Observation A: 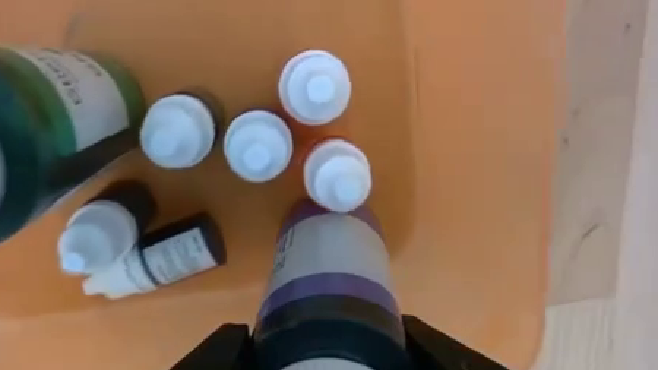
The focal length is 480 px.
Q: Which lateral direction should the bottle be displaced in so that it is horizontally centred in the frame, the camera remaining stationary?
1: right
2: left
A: 1
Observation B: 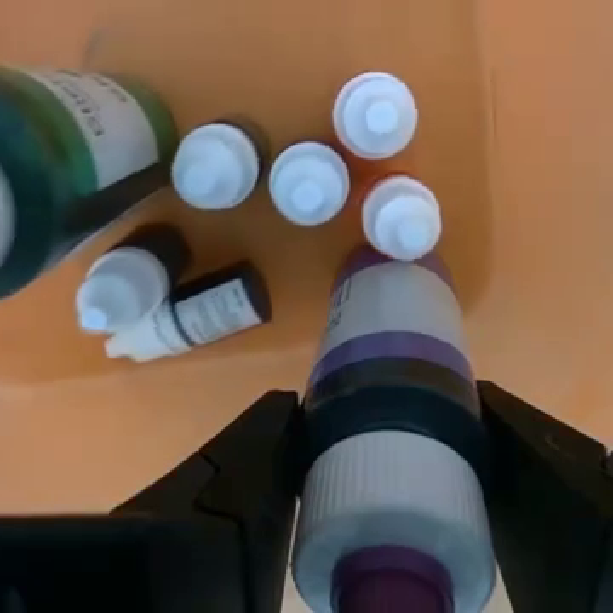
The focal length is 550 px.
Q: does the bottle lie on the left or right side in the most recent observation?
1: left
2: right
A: 1
